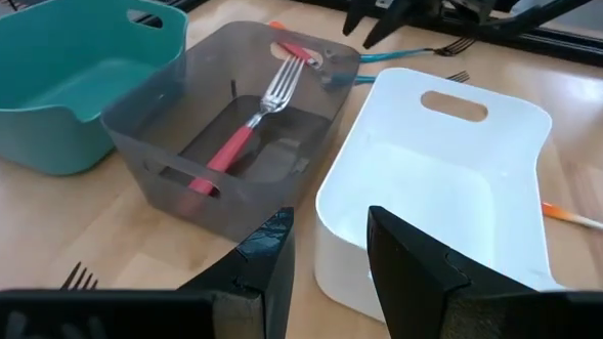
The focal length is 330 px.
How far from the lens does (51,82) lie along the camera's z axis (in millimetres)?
350

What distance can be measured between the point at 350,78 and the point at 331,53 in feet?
0.096

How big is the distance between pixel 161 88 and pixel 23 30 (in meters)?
0.171

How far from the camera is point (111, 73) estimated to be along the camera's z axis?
388 millimetres

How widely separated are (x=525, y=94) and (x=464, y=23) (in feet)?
0.584

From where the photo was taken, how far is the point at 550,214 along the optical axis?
297 millimetres

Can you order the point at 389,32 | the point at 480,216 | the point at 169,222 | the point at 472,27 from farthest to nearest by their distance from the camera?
the point at 472,27
the point at 389,32
the point at 480,216
the point at 169,222

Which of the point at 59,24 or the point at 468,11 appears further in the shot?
the point at 59,24

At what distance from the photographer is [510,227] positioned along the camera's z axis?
0.245 m

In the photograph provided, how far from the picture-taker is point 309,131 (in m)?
0.347

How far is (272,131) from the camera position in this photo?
34.3 centimetres

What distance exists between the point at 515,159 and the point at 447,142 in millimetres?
59

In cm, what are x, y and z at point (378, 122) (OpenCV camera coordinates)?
(7.3, -4.5, 32.0)

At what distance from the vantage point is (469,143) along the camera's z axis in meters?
0.311

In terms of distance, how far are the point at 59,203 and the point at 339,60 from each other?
0.268 meters

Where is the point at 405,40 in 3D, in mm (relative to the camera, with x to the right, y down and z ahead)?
(167, -207, 533)

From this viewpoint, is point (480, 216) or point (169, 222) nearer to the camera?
point (169, 222)

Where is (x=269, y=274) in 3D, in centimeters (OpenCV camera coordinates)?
(-0.6, 2.0, 6.4)

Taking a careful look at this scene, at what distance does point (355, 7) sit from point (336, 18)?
249 millimetres

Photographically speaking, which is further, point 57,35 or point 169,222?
point 57,35

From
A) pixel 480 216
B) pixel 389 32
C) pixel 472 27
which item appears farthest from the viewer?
pixel 472 27

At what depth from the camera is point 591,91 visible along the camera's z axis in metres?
0.466

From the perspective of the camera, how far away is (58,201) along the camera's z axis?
0.859ft
